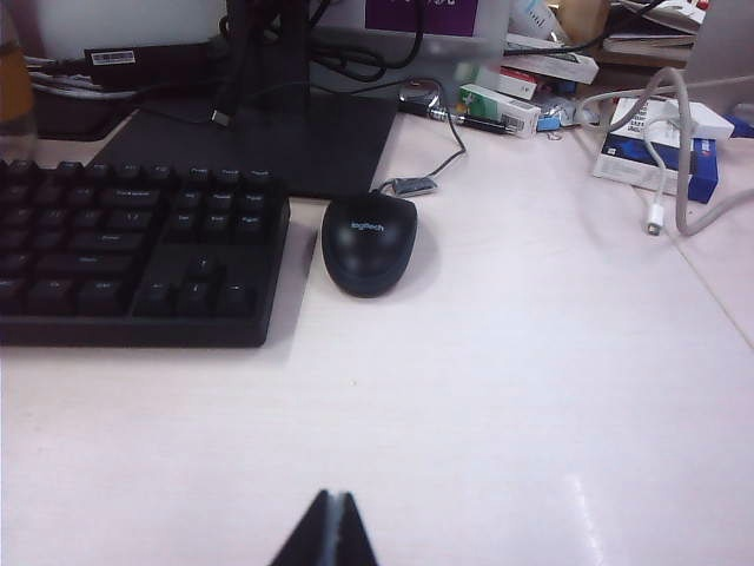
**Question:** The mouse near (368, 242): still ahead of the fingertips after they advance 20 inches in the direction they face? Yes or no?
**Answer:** No.

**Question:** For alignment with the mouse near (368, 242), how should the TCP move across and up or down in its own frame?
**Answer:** Left 0.2 inches; down 2.1 inches.

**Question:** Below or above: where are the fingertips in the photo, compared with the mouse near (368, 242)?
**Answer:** Below.

